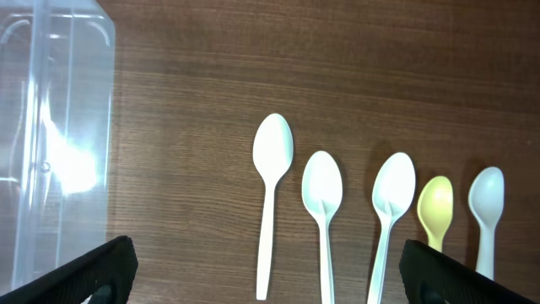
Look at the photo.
the yellow spoon near <435, 199> left/right of gripper ... Right
the larger spoon near <272, 143> along-axis offset from the gripper tips ... 162 mm
sideways offset of the larger spoon near <272, 143> from fingertips ... 4 mm to the right
